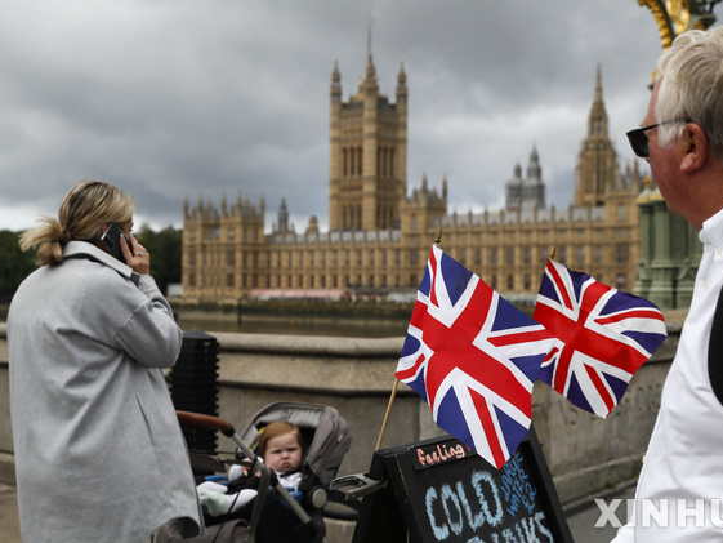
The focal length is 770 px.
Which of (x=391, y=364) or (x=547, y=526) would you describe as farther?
(x=391, y=364)

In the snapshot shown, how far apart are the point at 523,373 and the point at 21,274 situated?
63.2 m

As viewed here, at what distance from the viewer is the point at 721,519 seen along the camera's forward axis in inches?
35.6

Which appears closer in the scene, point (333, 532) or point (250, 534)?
point (250, 534)

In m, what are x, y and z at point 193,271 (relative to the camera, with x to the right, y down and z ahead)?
(-16.39, 0.00, 75.21)

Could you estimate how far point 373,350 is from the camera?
3.65 m

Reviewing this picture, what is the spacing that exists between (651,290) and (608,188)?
5142 cm

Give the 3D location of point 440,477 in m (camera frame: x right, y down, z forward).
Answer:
(0.20, 0.52, 1.92)

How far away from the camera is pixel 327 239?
2829 inches

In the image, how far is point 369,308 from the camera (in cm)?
5503

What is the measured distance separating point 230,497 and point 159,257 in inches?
3141

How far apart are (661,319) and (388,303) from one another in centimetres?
5350

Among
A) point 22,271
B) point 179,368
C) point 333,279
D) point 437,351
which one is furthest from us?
point 333,279

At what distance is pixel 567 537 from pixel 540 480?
6.5 inches

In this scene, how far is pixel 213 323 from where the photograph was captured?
63316 mm

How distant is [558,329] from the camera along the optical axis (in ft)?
7.19

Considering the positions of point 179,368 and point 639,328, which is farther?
point 179,368

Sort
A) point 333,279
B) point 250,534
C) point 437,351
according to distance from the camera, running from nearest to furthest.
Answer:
point 437,351, point 250,534, point 333,279

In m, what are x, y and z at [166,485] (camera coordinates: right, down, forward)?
(-0.49, 0.54, 1.93)

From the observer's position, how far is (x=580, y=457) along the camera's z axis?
4.39 meters

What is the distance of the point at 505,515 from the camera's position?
2011 millimetres

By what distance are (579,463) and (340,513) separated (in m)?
2.12

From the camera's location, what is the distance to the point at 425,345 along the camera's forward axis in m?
1.91
